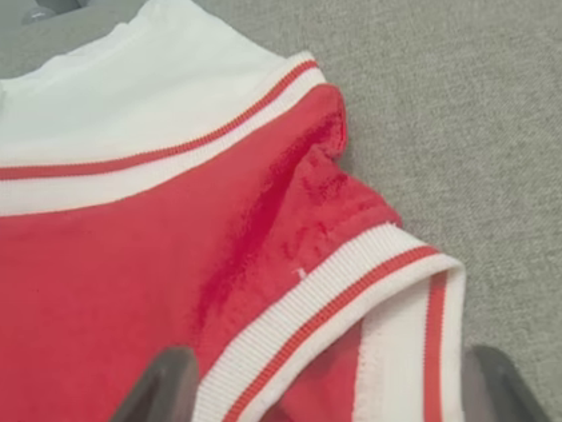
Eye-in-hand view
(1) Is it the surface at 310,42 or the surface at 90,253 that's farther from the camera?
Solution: The surface at 310,42.
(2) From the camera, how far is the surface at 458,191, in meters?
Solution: 0.164m.
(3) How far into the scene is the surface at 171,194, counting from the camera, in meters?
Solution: 0.178m.
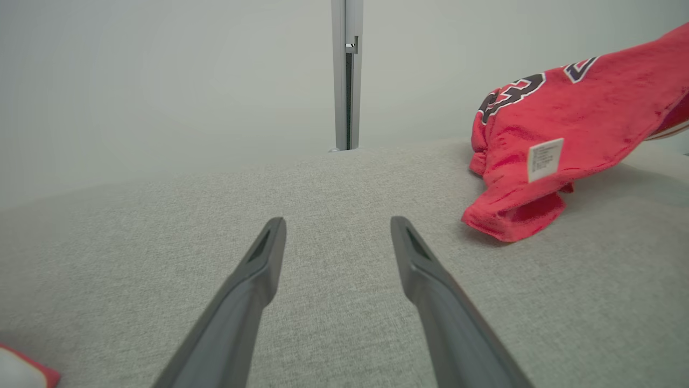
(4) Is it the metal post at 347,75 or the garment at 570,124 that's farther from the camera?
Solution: The metal post.
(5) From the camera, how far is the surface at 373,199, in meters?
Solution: 0.268m.
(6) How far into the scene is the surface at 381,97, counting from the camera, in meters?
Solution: 0.661m.
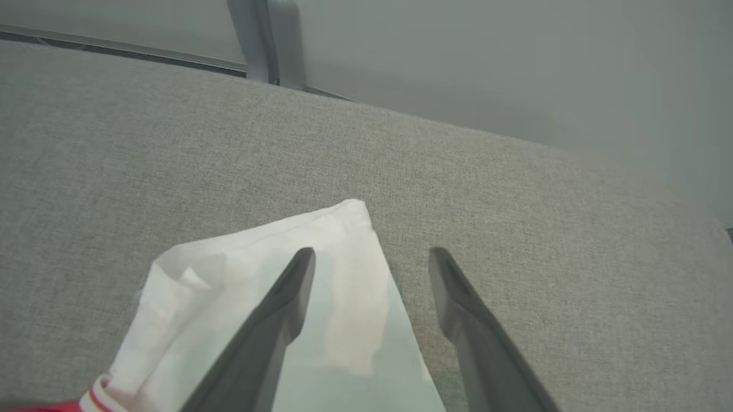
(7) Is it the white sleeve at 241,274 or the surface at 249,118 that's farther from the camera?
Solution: The surface at 249,118.
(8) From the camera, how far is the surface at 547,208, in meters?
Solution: 0.183m.
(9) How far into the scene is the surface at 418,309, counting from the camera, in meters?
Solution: 0.148m.
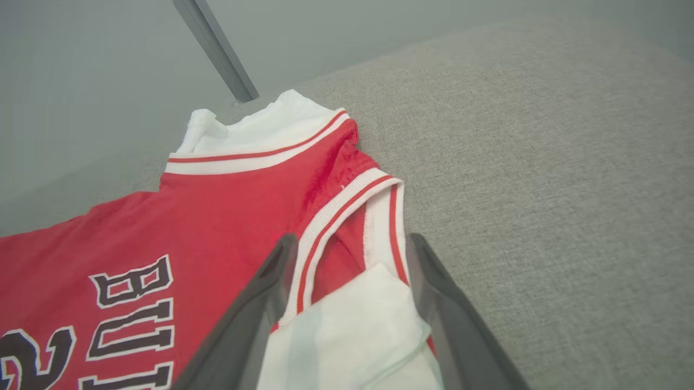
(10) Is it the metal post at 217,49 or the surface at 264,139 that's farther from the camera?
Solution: The metal post at 217,49.
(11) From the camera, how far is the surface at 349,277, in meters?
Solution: 0.129m.
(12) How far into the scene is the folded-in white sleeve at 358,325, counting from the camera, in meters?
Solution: 0.107m.
